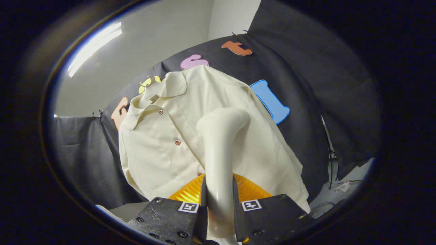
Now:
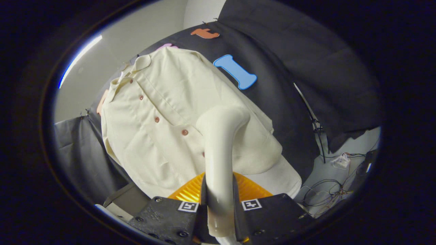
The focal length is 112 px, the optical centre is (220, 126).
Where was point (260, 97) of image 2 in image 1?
[290, 132]
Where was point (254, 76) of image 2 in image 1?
[287, 109]
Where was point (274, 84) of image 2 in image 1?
[305, 117]
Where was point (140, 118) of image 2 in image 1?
[178, 167]
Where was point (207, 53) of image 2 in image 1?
[241, 75]
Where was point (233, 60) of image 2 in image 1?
[268, 88]
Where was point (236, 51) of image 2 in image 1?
[269, 74]
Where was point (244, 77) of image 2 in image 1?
[278, 109]
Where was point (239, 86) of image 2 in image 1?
[272, 118]
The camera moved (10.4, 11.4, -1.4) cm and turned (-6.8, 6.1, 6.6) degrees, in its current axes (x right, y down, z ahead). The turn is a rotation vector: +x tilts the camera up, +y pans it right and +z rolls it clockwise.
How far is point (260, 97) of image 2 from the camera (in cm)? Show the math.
In image 1: (290, 132)
Lens distortion: too large to triangulate
Estimated depth ≈ 59.2 cm
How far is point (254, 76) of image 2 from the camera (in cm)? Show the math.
In image 1: (287, 109)
Lens distortion: too large to triangulate
Estimated depth ≈ 59.2 cm
